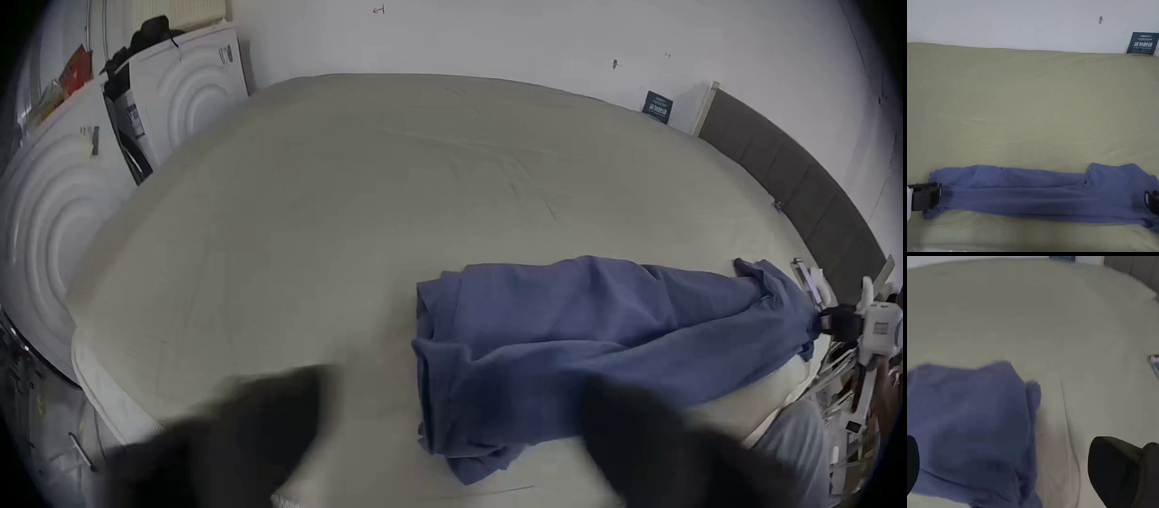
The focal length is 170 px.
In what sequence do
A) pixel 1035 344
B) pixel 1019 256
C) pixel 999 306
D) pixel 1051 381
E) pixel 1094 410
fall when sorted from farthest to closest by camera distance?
pixel 1019 256 → pixel 999 306 → pixel 1035 344 → pixel 1051 381 → pixel 1094 410

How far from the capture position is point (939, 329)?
311mm

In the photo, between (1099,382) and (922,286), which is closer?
(1099,382)

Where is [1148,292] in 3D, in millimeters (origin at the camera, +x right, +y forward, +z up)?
(464, 522, 315)

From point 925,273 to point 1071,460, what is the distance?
930 millimetres

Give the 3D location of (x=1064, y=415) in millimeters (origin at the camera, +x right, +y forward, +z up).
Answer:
(43, 231, -45)

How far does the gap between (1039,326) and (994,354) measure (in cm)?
12.3

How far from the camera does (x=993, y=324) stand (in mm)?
337

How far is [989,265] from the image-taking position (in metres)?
0.69

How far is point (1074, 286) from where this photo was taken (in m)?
0.52

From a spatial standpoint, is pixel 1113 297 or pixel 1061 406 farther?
pixel 1113 297

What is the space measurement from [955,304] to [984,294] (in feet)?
0.31

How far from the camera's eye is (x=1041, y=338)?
0.32m

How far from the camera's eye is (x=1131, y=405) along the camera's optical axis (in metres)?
0.24

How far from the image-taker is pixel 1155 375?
0.28 m

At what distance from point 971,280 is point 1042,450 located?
58.8 centimetres

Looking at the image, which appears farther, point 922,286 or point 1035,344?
point 922,286

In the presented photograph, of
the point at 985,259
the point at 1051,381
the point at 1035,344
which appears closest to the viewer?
the point at 1051,381

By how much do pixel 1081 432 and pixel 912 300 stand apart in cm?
55.7

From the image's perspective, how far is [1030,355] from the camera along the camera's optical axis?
11.41 inches

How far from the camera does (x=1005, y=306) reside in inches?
15.32

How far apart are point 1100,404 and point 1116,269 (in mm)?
903

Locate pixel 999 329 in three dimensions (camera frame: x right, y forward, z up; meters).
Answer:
(-0.064, 0.326, 0.103)
